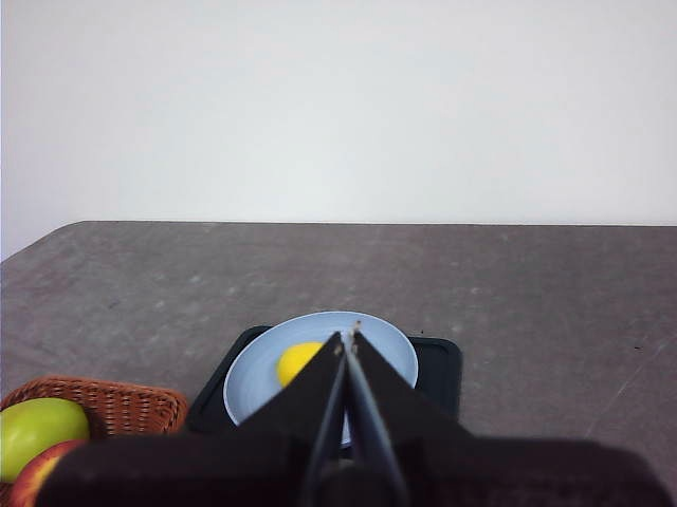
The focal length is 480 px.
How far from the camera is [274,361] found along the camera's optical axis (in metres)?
0.530

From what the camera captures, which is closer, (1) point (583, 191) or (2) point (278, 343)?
(2) point (278, 343)

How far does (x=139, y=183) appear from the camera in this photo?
3.095 feet

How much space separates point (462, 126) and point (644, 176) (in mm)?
272

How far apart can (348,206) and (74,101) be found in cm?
54.9

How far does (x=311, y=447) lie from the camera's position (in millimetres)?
76

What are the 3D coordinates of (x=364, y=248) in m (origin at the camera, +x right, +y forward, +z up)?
(0.028, 0.766, 0.005)

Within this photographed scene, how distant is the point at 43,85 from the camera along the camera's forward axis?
2.921 feet

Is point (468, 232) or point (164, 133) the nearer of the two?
point (468, 232)

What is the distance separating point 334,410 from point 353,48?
70.7 cm

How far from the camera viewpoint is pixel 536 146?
71.7cm

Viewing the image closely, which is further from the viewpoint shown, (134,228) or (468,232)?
(134,228)

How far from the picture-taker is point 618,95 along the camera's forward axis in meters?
0.658

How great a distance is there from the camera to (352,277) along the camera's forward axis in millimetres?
696

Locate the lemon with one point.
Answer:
[294,362]

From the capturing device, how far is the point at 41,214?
104.8 cm

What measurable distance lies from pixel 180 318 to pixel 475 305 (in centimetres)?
39.6

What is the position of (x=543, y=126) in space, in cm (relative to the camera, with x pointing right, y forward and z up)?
(28.7, 70.2, 18.5)
